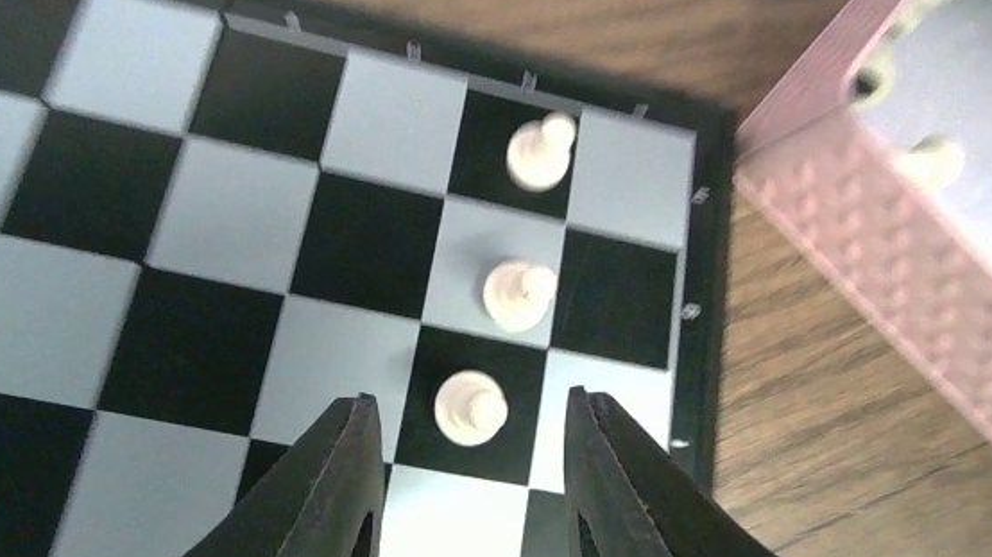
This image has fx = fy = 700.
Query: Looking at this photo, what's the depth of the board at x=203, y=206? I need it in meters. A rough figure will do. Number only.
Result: 0.16
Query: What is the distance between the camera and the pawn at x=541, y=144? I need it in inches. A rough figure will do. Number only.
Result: 7
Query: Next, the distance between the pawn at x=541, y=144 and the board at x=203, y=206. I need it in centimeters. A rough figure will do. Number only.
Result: 8
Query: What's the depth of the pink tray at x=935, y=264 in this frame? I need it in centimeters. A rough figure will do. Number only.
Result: 17
